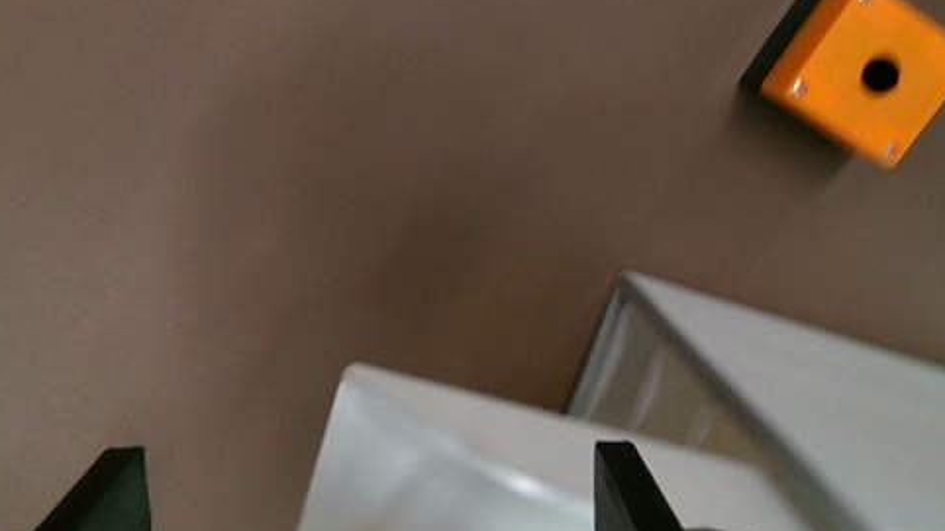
Set the gripper width for the orange box: how wide is it?
[A] 8.6 cm
[B] 2.5 cm
[C] 3.8 cm
[D] 5.7 cm

A

